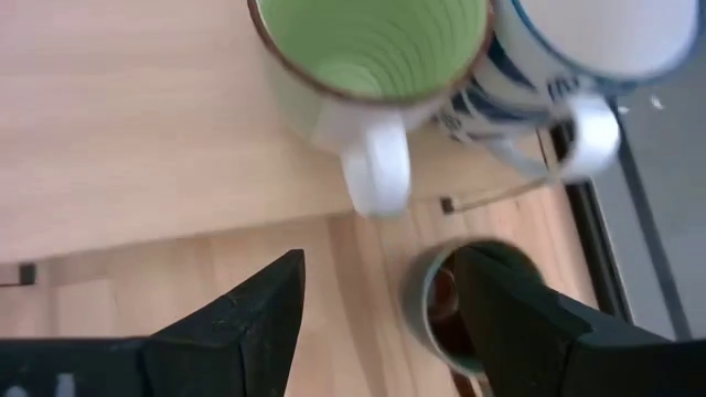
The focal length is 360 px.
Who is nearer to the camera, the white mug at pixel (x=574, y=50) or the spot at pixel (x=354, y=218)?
white mug at pixel (x=574, y=50)
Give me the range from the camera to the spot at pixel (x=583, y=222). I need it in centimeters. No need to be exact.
39
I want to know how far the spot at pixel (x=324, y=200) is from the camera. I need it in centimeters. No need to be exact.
22
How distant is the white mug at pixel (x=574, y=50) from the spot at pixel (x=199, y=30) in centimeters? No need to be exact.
21
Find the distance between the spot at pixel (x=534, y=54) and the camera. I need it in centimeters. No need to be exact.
14
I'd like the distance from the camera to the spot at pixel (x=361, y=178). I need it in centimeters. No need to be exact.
14
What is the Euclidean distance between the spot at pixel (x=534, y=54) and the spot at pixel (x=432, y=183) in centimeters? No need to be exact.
10
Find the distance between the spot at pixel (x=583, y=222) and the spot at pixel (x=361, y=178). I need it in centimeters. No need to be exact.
36
